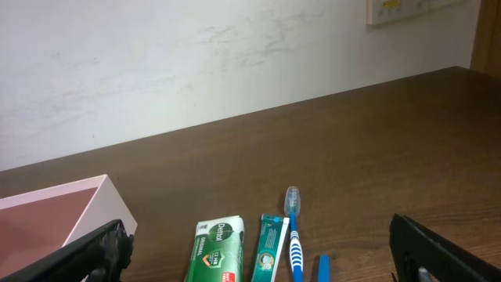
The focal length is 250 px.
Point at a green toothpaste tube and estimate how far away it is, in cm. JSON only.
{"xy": [274, 223], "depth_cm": 30.1}
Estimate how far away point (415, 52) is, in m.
0.602
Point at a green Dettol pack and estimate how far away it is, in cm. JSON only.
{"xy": [216, 263], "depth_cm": 24.5}
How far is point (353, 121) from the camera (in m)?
0.491
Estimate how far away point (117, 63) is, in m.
0.549
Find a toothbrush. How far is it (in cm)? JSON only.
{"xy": [293, 199], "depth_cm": 31.2}
